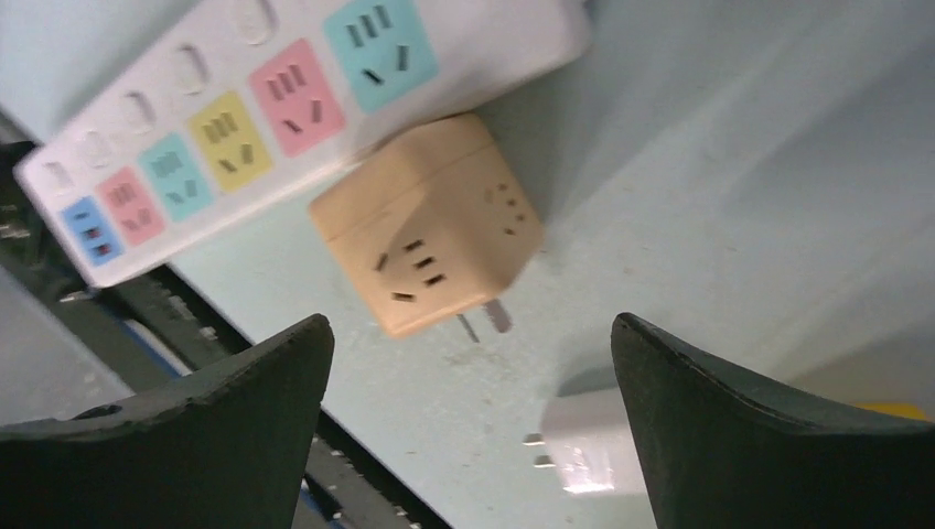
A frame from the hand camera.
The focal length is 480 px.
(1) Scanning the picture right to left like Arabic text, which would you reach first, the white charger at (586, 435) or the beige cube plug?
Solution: the white charger
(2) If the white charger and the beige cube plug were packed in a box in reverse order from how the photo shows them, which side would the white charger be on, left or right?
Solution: left
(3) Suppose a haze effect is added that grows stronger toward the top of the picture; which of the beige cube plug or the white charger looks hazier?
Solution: the beige cube plug
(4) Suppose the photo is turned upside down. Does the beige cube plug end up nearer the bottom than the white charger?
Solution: yes
